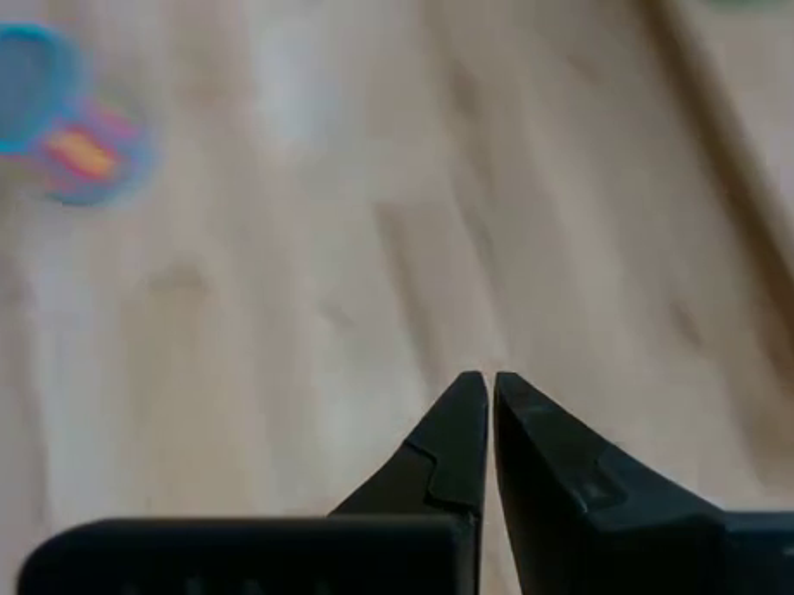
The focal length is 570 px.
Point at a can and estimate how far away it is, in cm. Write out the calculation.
Location: (25, 109)
Opposite edges: (17, 161), (78, 53)
Apparent span = √((78 − 17)² + (161 − 53)²) = 124 px
Actual span ≈ 5.7 cm
Depth = focal length × actual span / apparent span = 570 × 5.7 / 124 = 26.2 cm
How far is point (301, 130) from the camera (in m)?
0.297
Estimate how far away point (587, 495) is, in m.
0.063
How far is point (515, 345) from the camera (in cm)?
26.9
